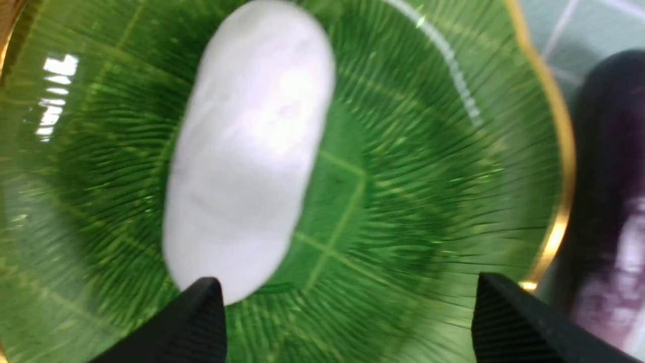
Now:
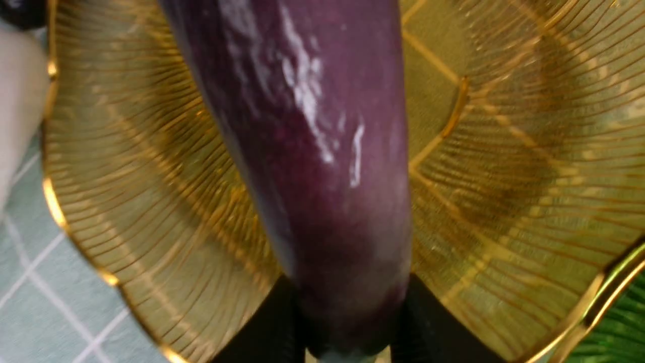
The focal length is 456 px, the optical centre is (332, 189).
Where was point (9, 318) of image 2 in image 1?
out of view
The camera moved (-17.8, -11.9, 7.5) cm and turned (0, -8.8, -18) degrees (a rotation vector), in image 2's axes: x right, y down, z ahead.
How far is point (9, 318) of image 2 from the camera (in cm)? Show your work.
Same point in image 1: out of view, so can't triangulate
Depth by eye ≈ 22.4 cm
